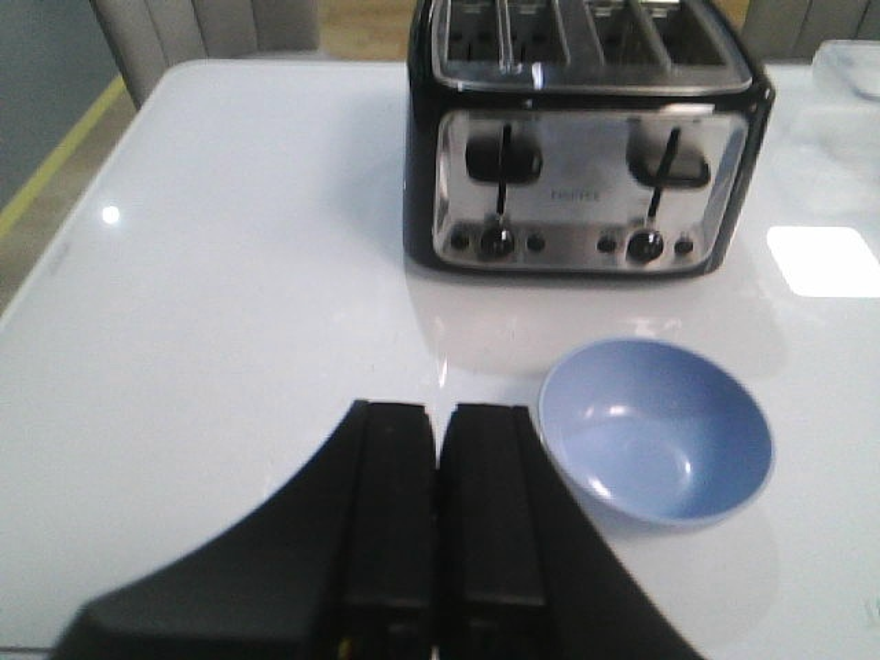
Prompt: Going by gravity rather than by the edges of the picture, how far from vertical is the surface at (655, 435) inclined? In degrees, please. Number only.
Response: 80

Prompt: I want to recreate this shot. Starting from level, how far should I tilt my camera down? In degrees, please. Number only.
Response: 47

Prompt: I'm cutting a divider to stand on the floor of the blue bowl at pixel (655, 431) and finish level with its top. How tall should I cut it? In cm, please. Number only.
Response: 5

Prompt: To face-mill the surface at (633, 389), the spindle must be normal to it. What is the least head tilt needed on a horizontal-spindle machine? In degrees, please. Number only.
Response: 31

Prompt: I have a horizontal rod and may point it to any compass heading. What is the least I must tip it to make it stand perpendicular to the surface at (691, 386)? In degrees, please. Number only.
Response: 24

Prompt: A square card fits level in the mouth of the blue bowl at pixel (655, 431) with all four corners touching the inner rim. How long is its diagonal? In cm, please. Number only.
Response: 12

